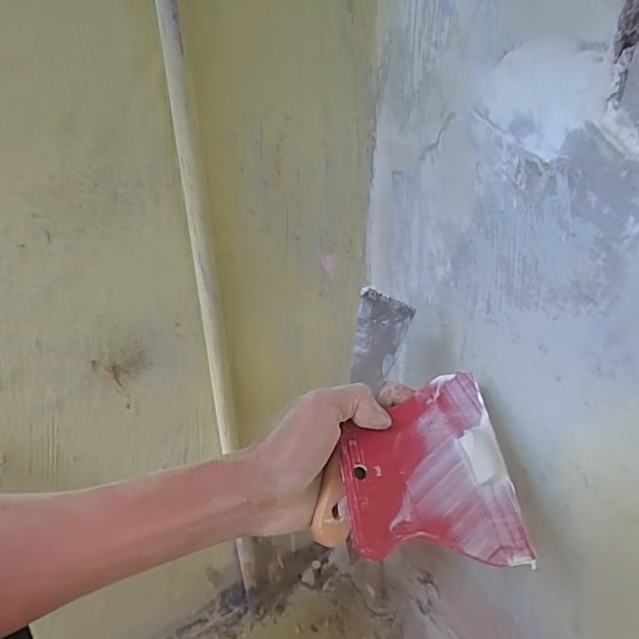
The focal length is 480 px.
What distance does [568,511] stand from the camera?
1.133ft

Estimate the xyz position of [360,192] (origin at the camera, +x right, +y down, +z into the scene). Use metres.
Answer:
(0.037, -0.112, 0.426)

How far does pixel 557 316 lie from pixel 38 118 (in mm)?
344

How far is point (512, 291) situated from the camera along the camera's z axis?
0.328 metres

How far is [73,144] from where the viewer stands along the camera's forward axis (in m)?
0.307

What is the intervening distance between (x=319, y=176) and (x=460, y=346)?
18.3cm

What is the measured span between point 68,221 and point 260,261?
5.81 inches

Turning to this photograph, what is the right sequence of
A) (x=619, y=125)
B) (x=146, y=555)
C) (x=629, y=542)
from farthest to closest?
(x=629, y=542), (x=146, y=555), (x=619, y=125)

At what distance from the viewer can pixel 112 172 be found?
32.5 cm

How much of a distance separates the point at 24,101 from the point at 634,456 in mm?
423

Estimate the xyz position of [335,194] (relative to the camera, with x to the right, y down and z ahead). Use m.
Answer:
(0.013, -0.108, 0.416)

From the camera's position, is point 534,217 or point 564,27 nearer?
point 564,27

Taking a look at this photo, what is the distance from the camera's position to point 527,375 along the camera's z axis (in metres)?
0.341

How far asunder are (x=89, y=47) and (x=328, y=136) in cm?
17.7

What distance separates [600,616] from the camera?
354mm

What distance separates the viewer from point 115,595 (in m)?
0.504

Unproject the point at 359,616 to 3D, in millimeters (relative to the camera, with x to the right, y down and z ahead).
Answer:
(49, 368, 595)

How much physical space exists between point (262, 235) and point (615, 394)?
27.5 centimetres

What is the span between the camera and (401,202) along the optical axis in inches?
15.86

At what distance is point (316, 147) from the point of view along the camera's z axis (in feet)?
1.275

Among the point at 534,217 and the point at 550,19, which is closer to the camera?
the point at 550,19

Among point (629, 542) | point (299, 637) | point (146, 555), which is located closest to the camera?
point (146, 555)

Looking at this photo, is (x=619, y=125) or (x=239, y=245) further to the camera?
(x=239, y=245)
